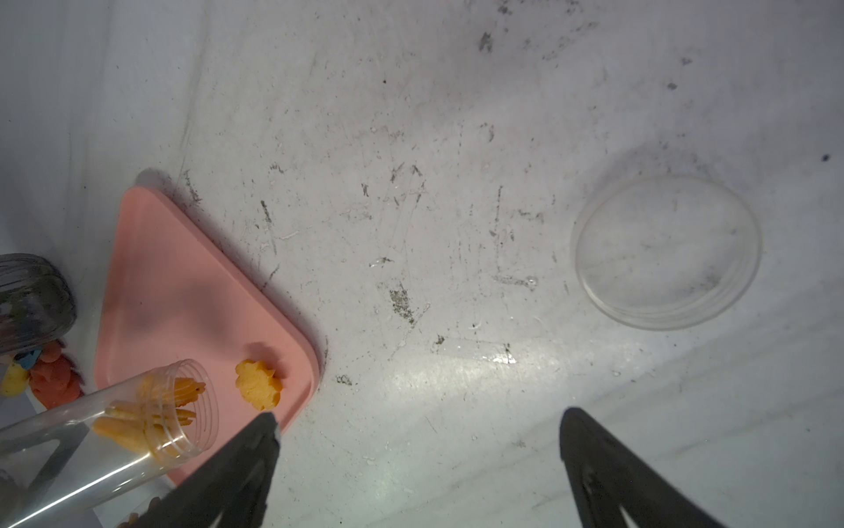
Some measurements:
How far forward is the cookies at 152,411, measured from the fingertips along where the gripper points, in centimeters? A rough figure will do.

7 centimeters

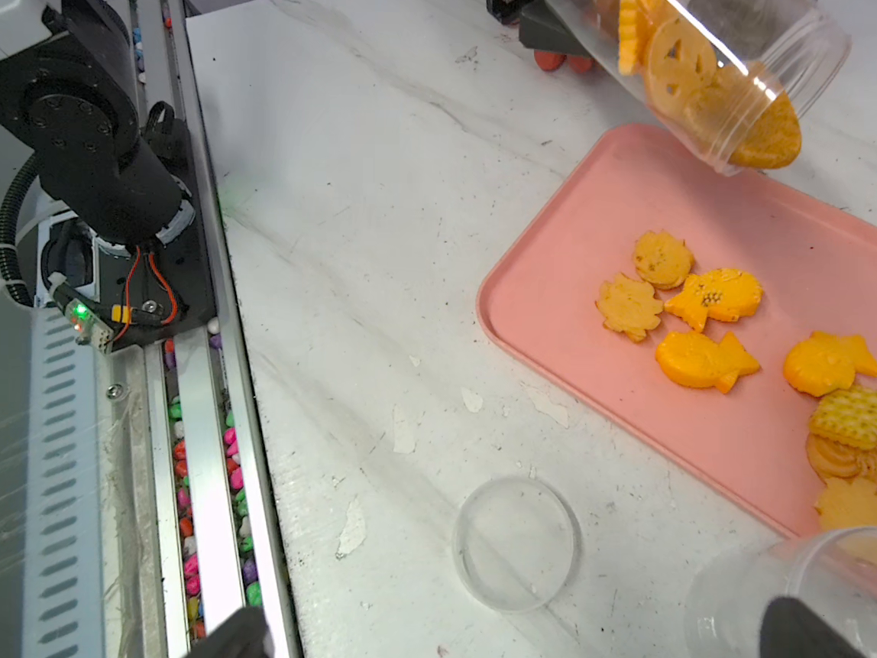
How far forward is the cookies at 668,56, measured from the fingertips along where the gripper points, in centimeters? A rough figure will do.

17 centimeters

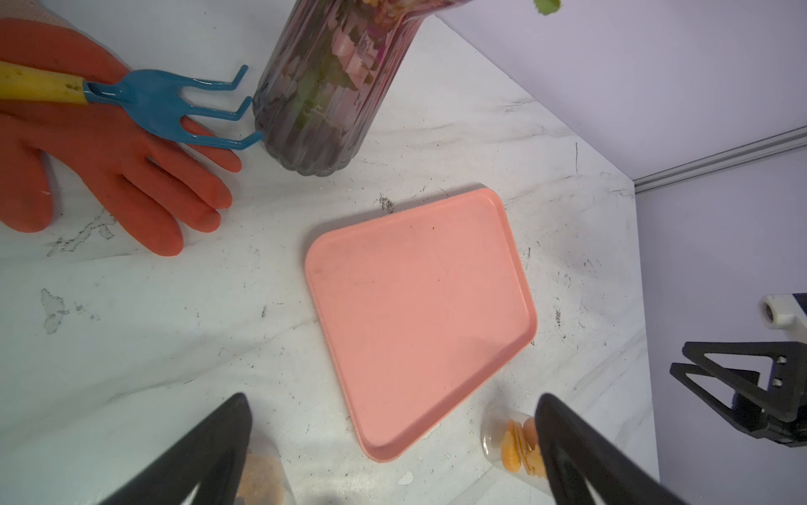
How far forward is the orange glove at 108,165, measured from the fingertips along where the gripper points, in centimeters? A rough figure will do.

14 centimeters

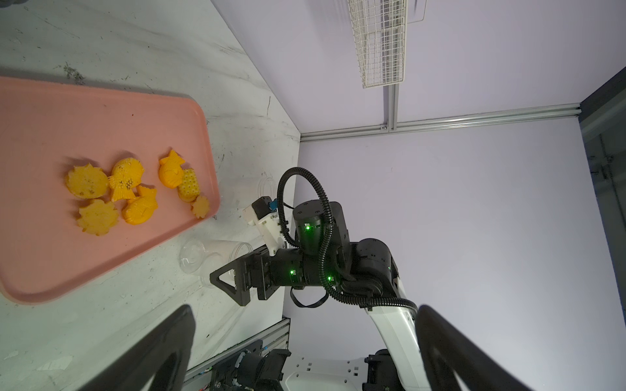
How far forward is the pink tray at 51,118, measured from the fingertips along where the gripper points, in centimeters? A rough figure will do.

20 centimeters

